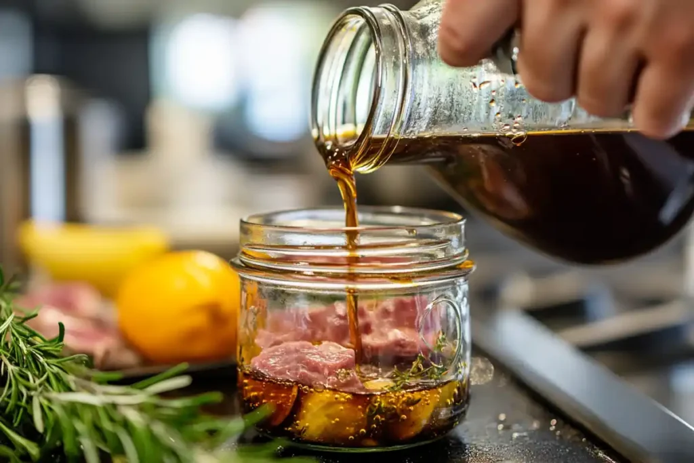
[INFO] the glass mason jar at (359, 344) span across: 9.2 cm
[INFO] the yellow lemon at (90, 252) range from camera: 73.3 cm
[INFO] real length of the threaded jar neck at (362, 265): 8.3 cm
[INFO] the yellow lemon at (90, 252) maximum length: 8.9 cm
